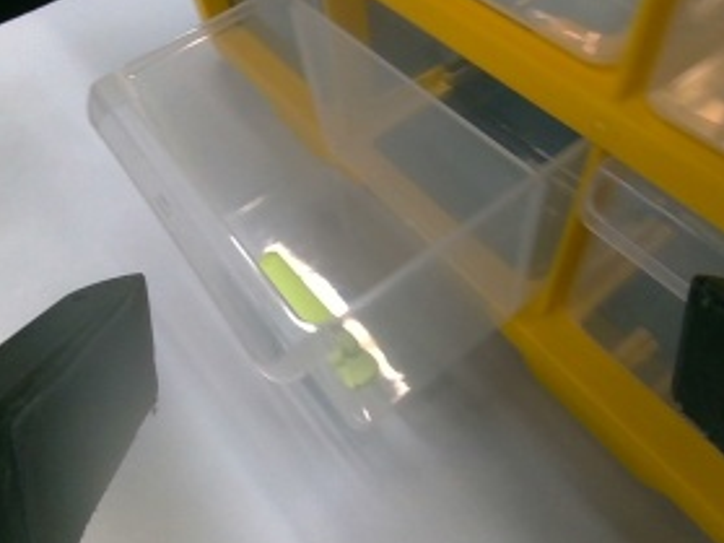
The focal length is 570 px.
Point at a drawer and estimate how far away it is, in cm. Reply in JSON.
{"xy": [364, 229], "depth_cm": 25.9}
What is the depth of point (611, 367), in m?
0.185
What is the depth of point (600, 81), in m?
0.126
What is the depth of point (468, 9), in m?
0.149
